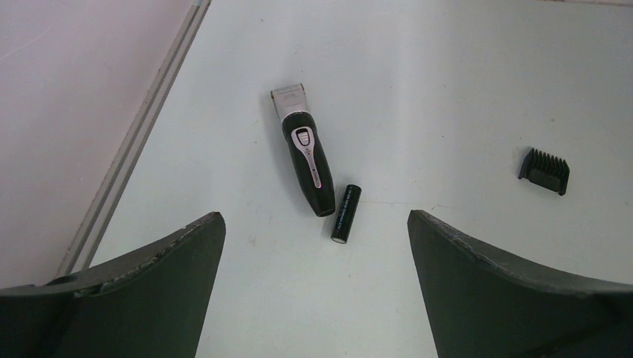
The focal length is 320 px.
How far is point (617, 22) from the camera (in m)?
0.496
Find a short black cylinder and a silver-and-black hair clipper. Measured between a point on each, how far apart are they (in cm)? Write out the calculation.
Short black cylinder: at (345, 214), depth ≈ 35.0 cm
Silver-and-black hair clipper: at (310, 167), depth ≈ 35.1 cm
Gap across the image ≈ 6.4 cm
Depth gap = 35.1 - 35.0 = 0.1 cm
Distance = sqrt(gap across the image^2 + depth gap^2) = sqrt(6.4^2 + 0.1^2) = 6.4 cm
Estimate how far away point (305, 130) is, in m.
0.370
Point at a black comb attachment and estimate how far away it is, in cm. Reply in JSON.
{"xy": [543, 168], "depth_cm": 37.6}
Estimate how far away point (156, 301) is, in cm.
8.8
